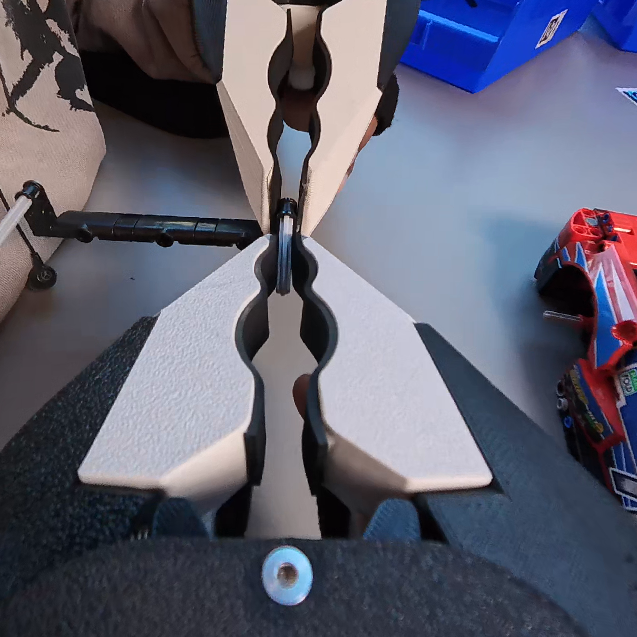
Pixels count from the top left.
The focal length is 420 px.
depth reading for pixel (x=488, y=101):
0.377 metres.
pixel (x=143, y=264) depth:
0.226 metres.
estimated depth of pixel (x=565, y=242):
0.226 metres.
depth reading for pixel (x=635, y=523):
0.164 metres.
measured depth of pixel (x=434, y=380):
0.084 metres.
